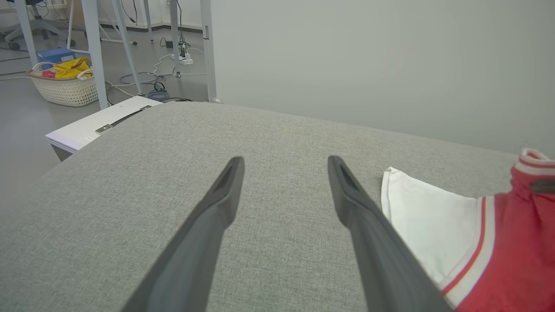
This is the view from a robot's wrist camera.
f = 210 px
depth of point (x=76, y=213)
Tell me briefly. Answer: Roughly 0.199 metres.
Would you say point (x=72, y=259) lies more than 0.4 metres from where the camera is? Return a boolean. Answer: false
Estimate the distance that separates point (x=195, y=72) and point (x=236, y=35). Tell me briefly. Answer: About 1.191 metres, straight-line.
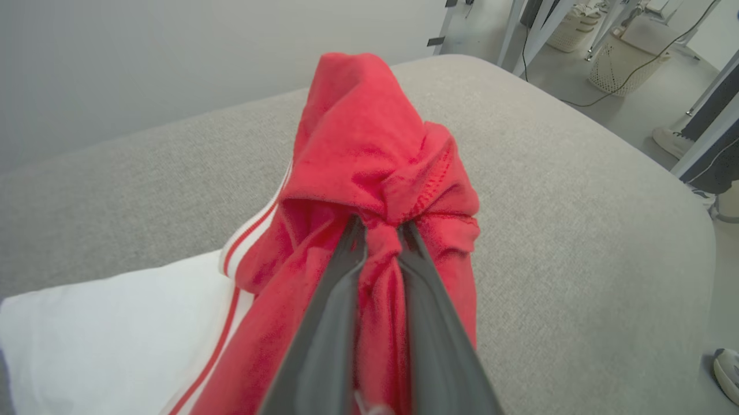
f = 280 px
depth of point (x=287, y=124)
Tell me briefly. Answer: Roughly 0.295 metres.
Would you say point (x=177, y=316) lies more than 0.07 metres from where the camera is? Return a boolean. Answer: true
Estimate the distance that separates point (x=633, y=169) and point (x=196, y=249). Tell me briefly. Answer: About 0.493 metres, straight-line.
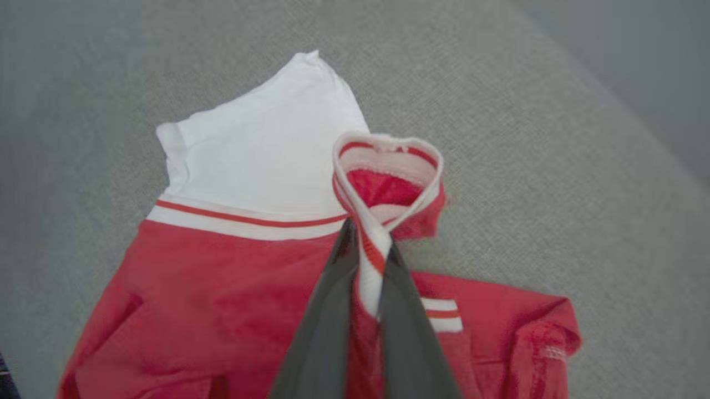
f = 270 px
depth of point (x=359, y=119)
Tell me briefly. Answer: Roughly 0.179 metres.
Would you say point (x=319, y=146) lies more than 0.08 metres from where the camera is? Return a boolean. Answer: true
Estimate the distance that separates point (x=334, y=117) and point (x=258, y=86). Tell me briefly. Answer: About 0.059 metres, straight-line.
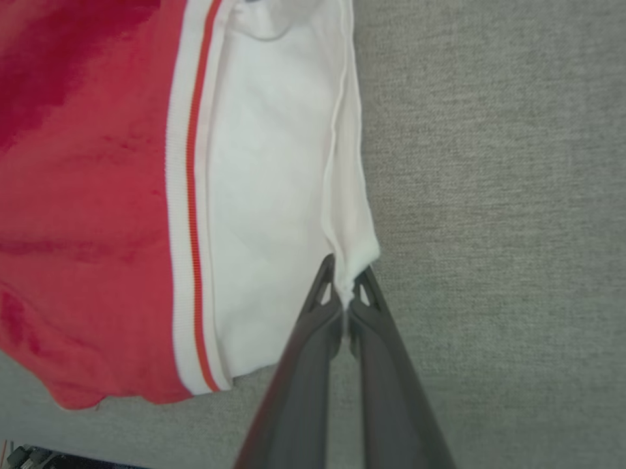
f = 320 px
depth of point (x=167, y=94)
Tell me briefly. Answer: Roughly 0.125 metres.
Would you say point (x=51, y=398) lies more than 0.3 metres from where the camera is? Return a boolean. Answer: false
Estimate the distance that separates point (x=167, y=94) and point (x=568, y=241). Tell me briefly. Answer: About 0.154 metres, straight-line.
